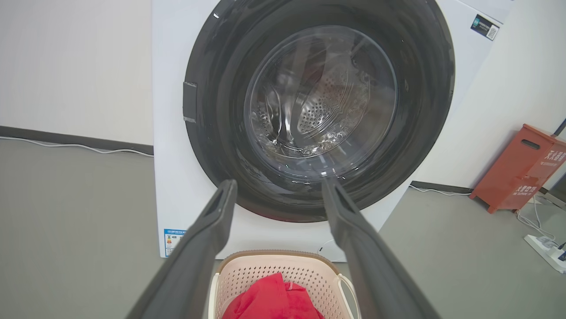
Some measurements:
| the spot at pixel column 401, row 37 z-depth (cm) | 34 |
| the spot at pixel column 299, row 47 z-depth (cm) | 35 |
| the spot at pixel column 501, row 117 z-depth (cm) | 91 |
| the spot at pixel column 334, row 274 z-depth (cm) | 48 |
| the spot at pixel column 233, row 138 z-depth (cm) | 39 |
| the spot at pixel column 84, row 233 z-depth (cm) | 55 |
